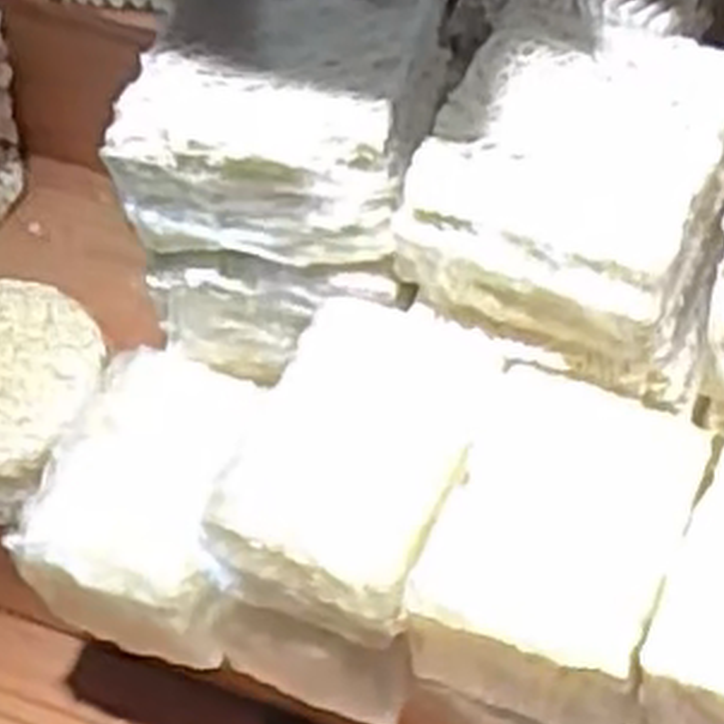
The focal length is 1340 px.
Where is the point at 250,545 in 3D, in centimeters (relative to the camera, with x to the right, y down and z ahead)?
(-4.1, 7.0, 52.1)

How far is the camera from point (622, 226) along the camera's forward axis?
1.631 feet

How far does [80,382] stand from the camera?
0.68 metres

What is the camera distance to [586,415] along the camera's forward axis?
0.52 m

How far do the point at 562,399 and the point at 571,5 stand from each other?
183 millimetres

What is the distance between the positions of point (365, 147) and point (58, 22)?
11.48 inches

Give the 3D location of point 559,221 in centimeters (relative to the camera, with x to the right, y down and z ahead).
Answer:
(7.6, -5.3, 50.4)

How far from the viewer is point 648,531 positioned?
19.03 inches

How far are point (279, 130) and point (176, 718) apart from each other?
386 mm

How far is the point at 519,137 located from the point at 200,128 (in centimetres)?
12.7

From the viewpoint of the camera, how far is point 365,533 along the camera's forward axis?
0.51 meters

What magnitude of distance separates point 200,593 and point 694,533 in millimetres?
225

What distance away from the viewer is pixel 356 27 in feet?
1.88

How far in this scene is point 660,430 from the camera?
1.686 ft

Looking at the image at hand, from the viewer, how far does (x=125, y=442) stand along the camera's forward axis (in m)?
0.64

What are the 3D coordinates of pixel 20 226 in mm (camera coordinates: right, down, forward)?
(-196, -79, 820)

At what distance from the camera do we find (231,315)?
2.030 feet

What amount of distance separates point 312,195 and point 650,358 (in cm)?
15.2
